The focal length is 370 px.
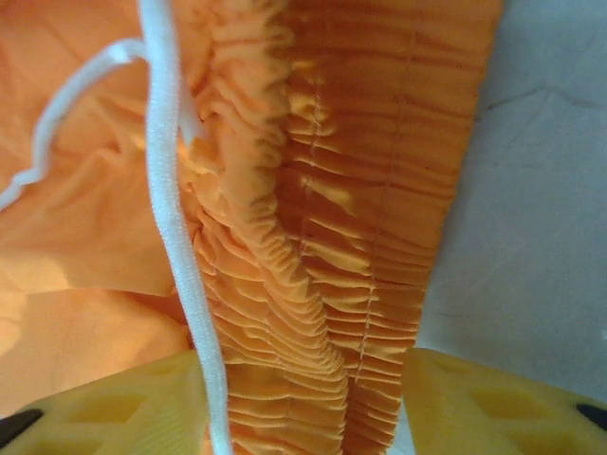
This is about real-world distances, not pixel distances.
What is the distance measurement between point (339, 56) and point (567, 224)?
2.30 inches

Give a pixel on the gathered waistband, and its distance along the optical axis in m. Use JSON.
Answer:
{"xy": [322, 237], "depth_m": 0.085}

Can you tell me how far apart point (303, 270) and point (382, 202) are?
0.077 feet

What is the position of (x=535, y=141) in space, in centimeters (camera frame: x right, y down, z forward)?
(4.8, -1.8, 7.4)

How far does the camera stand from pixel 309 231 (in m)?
0.085

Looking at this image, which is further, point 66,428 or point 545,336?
point 545,336

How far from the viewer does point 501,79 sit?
0.074 meters

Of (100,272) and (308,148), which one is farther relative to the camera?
(100,272)

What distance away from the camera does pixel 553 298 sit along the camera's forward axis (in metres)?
0.082

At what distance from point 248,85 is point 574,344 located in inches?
3.55

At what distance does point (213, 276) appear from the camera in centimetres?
9.0

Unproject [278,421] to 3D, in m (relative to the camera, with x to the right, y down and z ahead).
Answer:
(-0.005, 0.051, 0.098)

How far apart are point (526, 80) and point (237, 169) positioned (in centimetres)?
6.0

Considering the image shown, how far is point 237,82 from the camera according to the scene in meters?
0.074

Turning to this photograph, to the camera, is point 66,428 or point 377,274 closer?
point 66,428

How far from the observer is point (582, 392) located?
3.35 inches

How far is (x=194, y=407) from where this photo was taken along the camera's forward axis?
0.261ft

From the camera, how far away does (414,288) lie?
0.291 feet
